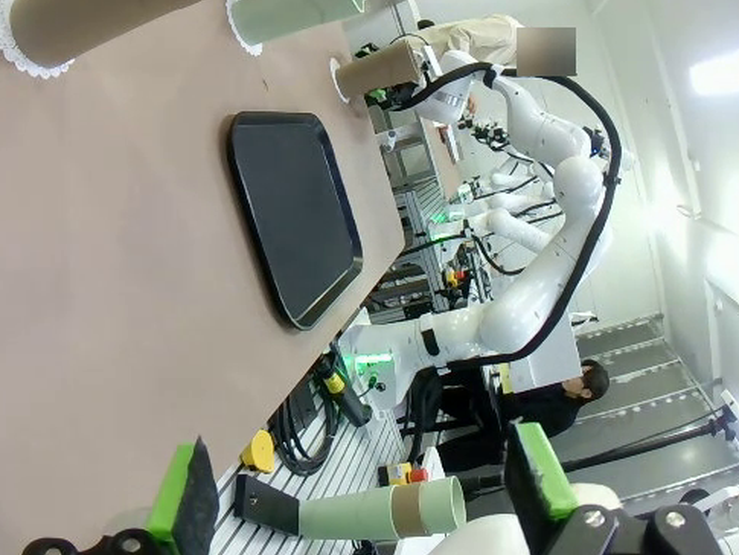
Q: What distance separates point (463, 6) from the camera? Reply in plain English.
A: The camera's distance to point (463, 6) comes out to 460.8 centimetres.
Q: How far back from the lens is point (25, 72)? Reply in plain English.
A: Seen from the camera, point (25, 72) lies at a depth of 30.6 centimetres.
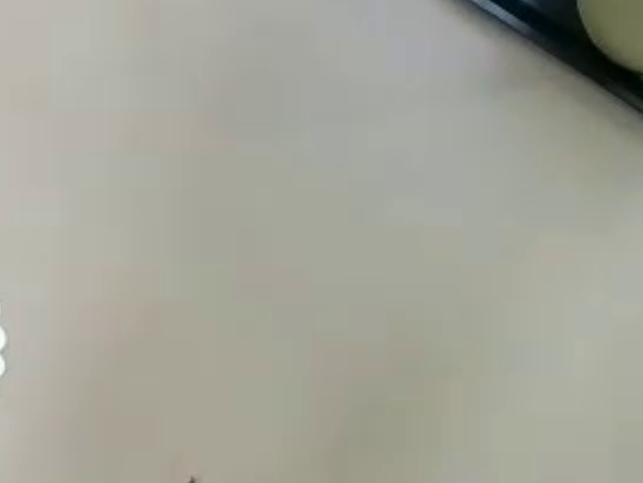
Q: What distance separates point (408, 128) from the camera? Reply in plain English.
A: The camera's distance to point (408, 128) comes out to 30.7 centimetres.
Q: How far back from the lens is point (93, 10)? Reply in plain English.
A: Seen from the camera, point (93, 10) lies at a depth of 29.0 centimetres.
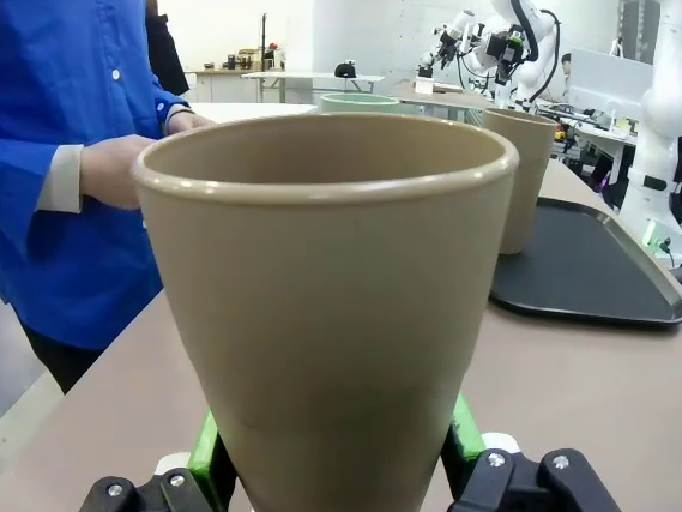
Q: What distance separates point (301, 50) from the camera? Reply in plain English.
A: The camera's distance to point (301, 50) comes out to 411.8 centimetres.
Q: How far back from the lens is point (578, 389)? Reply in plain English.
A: Seen from the camera, point (578, 389) lies at a depth of 28.2 centimetres.
